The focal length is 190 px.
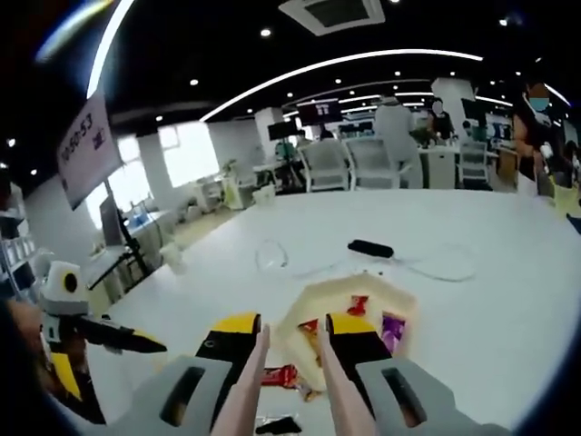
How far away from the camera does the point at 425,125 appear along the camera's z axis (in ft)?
7.067

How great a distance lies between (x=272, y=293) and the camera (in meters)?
0.378

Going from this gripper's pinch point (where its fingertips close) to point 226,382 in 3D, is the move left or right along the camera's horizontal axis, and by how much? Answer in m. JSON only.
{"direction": "left", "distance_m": 0.033}

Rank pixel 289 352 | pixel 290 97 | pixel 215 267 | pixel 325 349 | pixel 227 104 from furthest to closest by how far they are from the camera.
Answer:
pixel 290 97, pixel 227 104, pixel 215 267, pixel 289 352, pixel 325 349

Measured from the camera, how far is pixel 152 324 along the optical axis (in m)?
0.323

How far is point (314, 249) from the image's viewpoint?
500 mm

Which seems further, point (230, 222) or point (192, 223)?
point (192, 223)

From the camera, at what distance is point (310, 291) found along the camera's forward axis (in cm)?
32.5

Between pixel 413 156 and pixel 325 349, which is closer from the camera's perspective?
pixel 325 349

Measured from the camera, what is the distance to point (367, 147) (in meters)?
1.442

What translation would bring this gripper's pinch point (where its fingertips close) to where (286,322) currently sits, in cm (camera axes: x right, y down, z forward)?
(-2.3, 9.4, 14.4)

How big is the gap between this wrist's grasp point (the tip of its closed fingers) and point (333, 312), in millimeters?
194

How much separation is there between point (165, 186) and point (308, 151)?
372.3 cm

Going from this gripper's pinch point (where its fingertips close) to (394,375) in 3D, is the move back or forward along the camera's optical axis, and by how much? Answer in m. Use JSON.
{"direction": "back", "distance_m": 0.082}

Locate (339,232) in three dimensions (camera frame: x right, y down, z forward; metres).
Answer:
(0.135, 0.020, 0.553)

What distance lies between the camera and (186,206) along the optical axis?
4310mm

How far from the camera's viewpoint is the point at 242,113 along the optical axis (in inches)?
206.91

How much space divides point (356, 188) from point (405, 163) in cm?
53.3

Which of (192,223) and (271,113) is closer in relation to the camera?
(192,223)

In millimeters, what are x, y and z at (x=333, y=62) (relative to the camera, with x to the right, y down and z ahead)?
(711, -2911, 2455)

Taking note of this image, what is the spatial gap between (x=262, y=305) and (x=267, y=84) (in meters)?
4.162

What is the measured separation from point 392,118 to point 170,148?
4.778 meters

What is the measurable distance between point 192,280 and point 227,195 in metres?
3.651

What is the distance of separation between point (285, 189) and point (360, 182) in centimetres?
242.1

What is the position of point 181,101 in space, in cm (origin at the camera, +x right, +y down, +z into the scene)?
(-236.2, -260.2, 289.1)

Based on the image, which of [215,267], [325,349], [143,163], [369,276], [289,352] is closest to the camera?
[325,349]

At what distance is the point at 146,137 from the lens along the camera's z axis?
3.251m
